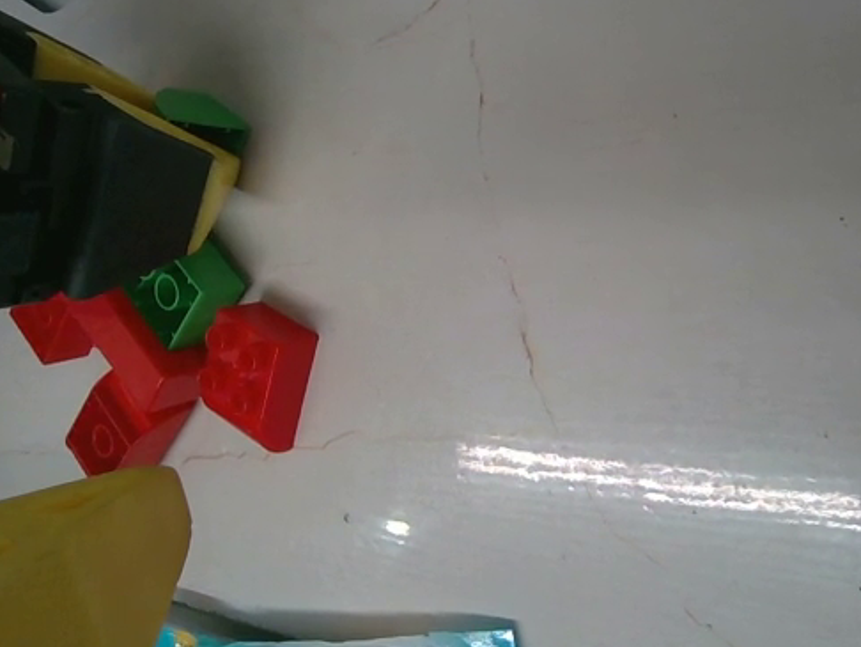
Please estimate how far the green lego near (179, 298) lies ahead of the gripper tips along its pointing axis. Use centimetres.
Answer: 14.2 centimetres
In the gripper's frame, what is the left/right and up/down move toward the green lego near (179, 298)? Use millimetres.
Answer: left 125 millimetres, down 51 millimetres
